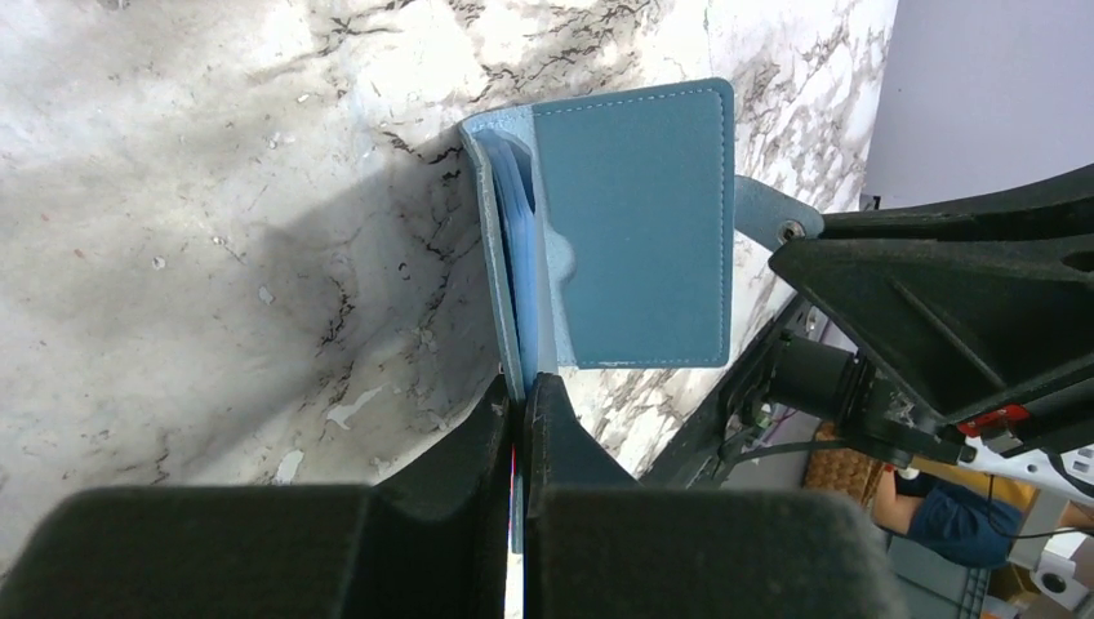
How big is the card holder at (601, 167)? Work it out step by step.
Real size ≈ 9.1 cm
Opposite edges: (593, 96), (641, 366)
Apparent size = √((641 − 593)² + (366 − 96)²) = 274 px
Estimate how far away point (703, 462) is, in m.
0.439
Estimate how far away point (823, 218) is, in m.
0.194
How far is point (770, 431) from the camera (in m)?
0.581
